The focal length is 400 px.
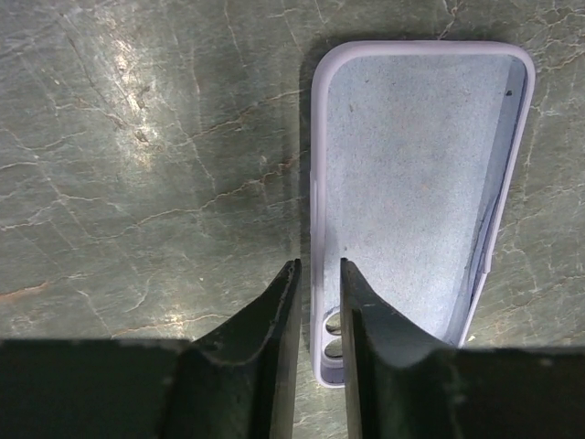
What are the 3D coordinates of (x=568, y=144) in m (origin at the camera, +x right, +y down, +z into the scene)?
(0.113, -0.031, 0.152)

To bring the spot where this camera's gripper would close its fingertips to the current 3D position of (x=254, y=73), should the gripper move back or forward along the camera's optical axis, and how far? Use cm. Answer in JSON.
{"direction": "back", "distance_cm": 2.5}

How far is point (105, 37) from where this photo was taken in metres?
0.113

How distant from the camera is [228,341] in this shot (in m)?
0.076

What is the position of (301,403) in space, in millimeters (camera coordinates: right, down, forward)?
(5, 98, 209)

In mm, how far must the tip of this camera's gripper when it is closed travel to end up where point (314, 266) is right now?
8

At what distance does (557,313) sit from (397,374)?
21.6 cm

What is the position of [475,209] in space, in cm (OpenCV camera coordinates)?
(7.6, -0.4, 15.8)

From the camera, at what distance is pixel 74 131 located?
0.125 meters

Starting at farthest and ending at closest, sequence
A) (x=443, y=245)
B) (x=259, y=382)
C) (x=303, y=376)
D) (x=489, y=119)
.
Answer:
(x=303, y=376)
(x=443, y=245)
(x=489, y=119)
(x=259, y=382)

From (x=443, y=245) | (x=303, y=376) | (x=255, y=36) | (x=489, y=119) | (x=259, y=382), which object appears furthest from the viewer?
(x=303, y=376)

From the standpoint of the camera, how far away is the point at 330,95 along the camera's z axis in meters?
0.127

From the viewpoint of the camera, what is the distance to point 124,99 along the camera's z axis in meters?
0.122

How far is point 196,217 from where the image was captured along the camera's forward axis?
0.145m

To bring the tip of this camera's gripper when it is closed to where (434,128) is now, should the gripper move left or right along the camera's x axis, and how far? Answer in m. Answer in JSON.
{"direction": "right", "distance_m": 0.040}

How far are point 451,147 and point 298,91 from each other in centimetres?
6.0

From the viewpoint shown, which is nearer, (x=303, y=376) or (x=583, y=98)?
(x=583, y=98)

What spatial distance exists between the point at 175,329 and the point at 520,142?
0.160m

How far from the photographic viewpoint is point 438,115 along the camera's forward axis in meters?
0.135

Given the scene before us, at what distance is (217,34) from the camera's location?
0.117 metres

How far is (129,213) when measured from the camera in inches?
5.55

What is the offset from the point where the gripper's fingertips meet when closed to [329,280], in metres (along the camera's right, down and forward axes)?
(0.005, 0.007, 0.017)

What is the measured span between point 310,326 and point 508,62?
0.131 m

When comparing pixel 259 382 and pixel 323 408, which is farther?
pixel 323 408

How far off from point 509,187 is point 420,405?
5.85 inches

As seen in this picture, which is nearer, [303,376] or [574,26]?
[574,26]

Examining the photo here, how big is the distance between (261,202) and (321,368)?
0.091 m
